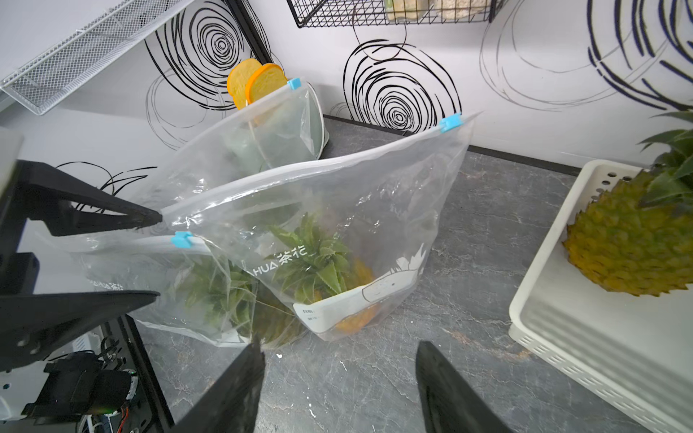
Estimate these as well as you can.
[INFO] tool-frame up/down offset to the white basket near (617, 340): 0.17 m down
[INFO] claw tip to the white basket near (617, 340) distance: 0.40 m
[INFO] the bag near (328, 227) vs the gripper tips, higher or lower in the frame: higher
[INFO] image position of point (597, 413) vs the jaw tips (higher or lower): lower
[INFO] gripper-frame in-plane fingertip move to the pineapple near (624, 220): 0.29 m right; 0.03 m down
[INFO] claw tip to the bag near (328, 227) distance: 0.13 m
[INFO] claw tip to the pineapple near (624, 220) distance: 0.34 m
